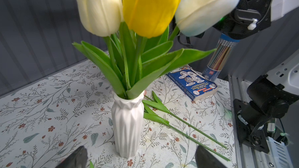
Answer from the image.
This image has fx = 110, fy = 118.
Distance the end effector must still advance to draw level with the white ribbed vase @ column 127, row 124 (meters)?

Around 0.078 m forward.

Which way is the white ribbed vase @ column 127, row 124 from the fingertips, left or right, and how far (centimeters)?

I'd say 2.1 cm left.

